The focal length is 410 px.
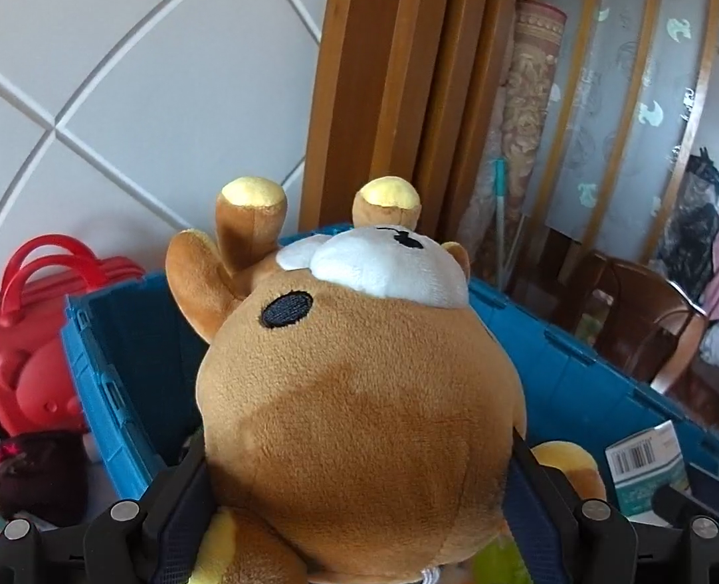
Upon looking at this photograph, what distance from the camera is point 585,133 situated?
1.187 m

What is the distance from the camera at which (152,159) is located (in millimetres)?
572

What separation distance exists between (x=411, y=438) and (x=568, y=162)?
1.476m

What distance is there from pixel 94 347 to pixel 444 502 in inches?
12.10

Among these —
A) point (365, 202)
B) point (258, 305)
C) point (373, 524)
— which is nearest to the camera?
point (373, 524)

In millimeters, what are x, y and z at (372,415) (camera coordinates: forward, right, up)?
(83, 3, -26)

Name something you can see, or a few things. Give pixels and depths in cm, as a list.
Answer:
- red case (25,341): 38.2 cm
- dark pouch (42,478): 36.6 cm
- brown plush bear (364,395): 8.4 cm
- blue plastic bin (570,367): 38.8 cm

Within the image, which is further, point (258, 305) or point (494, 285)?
point (494, 285)

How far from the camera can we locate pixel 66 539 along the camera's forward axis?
0.058 metres

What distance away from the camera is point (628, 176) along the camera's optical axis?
1122mm

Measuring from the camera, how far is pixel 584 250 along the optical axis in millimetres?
1300

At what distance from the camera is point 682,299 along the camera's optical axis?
2.877 ft

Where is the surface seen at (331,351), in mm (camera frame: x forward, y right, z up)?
(89, -6, -13)

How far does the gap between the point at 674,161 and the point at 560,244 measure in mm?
570

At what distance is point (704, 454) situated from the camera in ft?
0.921

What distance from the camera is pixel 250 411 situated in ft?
0.277

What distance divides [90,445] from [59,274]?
9.93 inches

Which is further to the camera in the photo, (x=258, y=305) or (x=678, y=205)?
(x=678, y=205)
